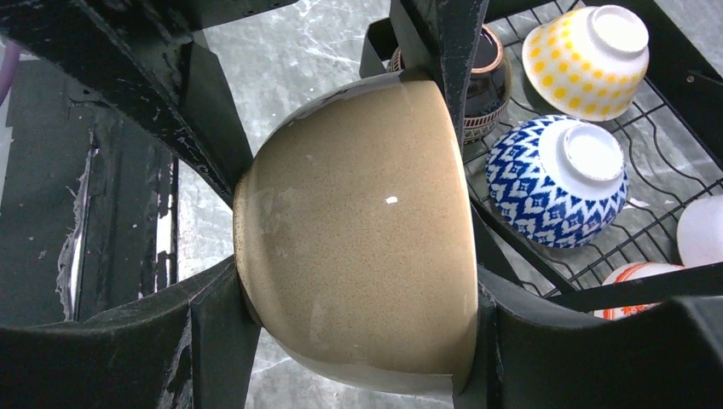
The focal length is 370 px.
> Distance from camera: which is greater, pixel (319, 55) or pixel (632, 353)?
Pixel (319, 55)
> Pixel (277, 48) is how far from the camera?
362 mm
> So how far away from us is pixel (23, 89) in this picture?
304 mm
